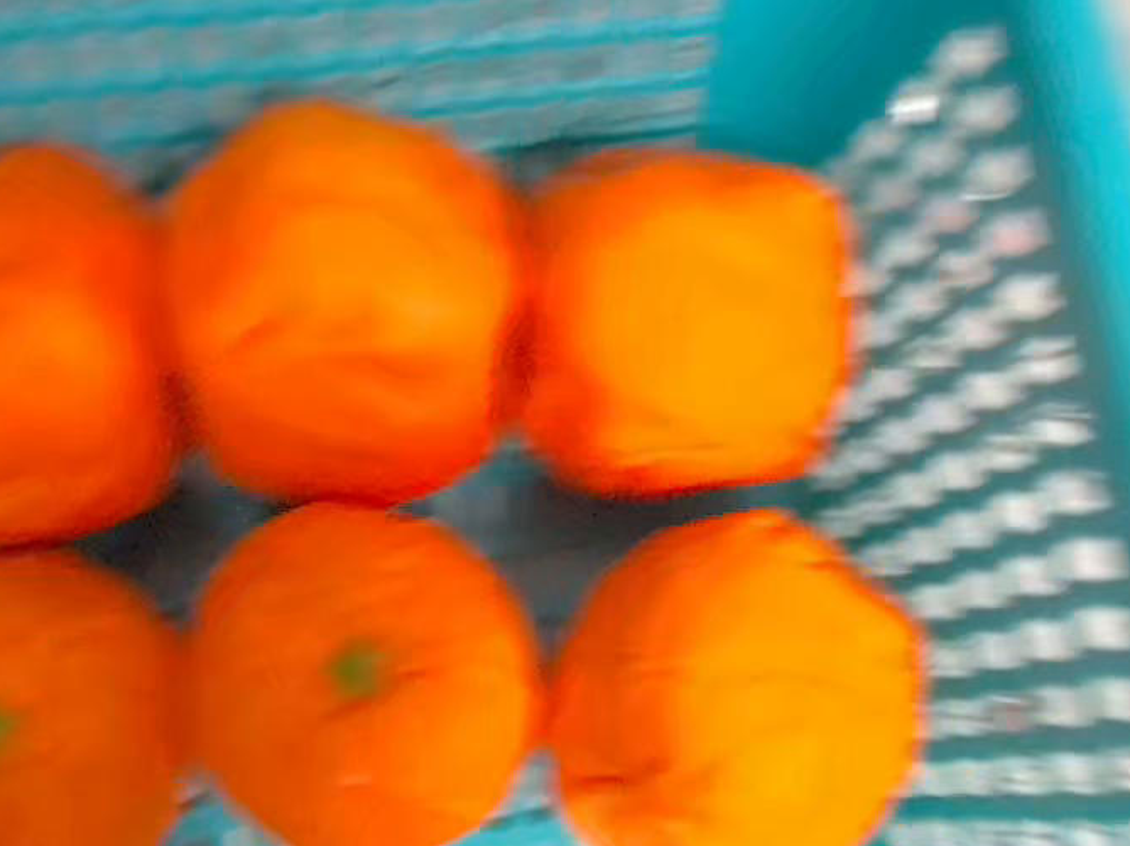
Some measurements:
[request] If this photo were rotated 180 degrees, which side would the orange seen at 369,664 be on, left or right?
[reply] right
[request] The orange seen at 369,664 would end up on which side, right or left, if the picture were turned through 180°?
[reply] right
